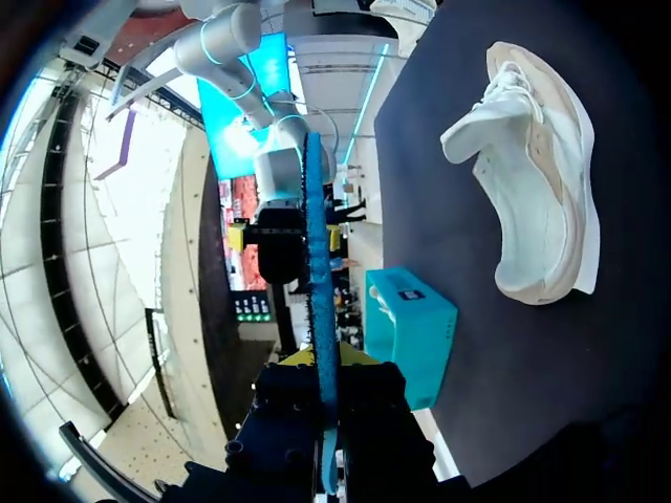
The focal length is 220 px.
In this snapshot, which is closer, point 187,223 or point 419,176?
point 419,176

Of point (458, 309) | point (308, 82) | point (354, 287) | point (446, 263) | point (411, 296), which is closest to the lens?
point (458, 309)

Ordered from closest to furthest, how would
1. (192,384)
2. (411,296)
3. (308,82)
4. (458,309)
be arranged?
1. (458,309)
2. (411,296)
3. (308,82)
4. (192,384)

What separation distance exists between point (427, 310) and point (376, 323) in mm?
396

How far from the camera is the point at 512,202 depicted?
156 mm

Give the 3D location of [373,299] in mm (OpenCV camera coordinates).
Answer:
(141, 148, 757)

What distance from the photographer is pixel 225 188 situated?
228.78 inches

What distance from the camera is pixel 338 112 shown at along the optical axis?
4498 millimetres

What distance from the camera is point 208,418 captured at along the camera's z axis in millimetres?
4450

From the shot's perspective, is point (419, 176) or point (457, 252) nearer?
point (457, 252)

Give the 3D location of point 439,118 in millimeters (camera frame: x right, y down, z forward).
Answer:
(229, -297, 370)

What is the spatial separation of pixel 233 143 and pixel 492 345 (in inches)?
67.33

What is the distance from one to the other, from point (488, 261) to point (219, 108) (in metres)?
1.66

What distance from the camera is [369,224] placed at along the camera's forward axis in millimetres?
4968

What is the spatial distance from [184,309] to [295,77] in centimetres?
585.2

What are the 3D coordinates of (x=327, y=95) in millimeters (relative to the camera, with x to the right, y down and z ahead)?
(-115, -3291, 3671)

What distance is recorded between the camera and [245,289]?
6.94 meters

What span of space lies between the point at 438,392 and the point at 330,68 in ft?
13.68

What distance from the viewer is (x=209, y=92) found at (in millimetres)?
1014

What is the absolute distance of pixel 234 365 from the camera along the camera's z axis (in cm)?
620.8

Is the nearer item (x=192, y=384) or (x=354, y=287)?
(x=192, y=384)

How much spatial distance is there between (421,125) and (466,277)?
384 millimetres

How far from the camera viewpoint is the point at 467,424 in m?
0.29
